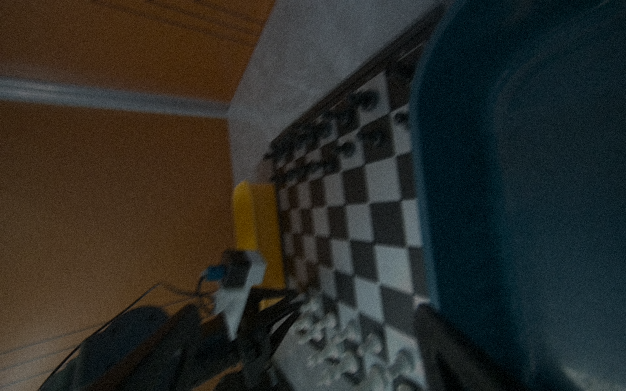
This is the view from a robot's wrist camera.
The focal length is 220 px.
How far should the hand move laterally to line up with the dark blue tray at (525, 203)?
right 131 mm
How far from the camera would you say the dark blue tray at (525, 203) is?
about 130 mm
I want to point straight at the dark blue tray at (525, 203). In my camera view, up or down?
up
